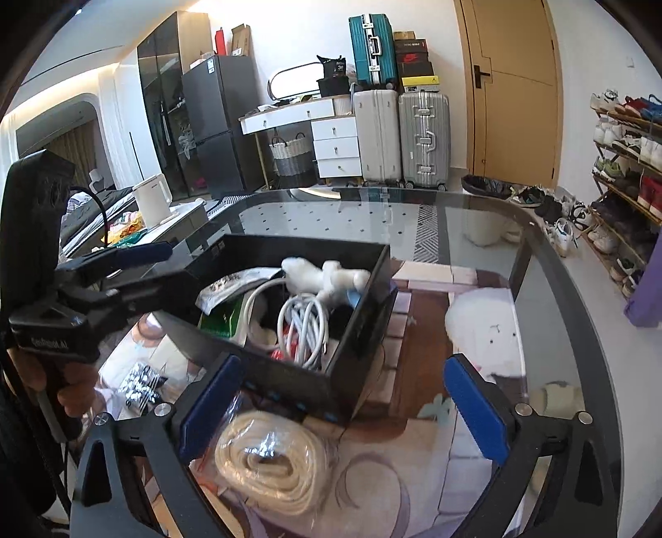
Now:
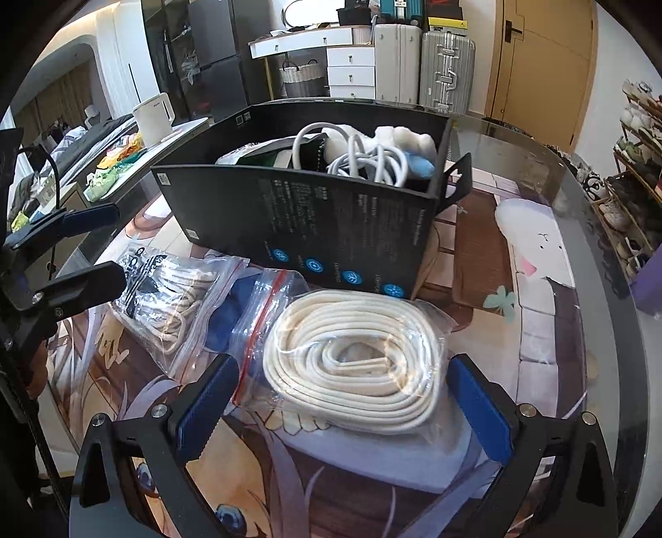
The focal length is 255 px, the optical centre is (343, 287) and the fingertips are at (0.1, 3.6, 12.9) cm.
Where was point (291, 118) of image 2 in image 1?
[258, 252]
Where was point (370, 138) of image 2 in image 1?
[320, 272]
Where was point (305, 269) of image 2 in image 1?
[269, 395]
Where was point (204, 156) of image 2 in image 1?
[188, 295]
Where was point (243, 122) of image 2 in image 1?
[218, 252]
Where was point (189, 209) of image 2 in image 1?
[179, 343]
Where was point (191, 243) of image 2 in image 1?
[187, 360]
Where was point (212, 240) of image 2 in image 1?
[201, 363]
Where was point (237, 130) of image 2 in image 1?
[215, 260]
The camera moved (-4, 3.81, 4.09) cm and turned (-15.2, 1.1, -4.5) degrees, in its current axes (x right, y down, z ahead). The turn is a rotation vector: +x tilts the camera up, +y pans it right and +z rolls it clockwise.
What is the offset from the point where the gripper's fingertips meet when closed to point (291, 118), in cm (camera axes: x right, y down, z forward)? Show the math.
Match in image 1: (258, 252)
Lens distortion: too large to triangulate
Depth by eye ≈ 17.8 cm
Right of the camera ≈ -4.4 cm
Down from the camera ≈ -14.4 cm
Offset = (right, down, depth) − fingertips = (-4.4, -14.4, 17.8) − (0.1, 3.6, 12.9) = (-4.5, -18.0, 4.9) cm
Is that point where the fingertips would close? no
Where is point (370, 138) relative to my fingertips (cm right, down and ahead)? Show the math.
Match in image 1: (320, 272)
Lens distortion: too large to triangulate
Depth by eye ≈ 16.1 cm
Right of the camera ≈ 1.9 cm
Down from the camera ≈ -10.7 cm
Offset = (right, down, depth) − fingertips = (1.9, -10.7, 16.1) − (0.1, 3.6, 12.9) = (1.8, -14.3, 3.2) cm
Is that point where the fingertips would close? no
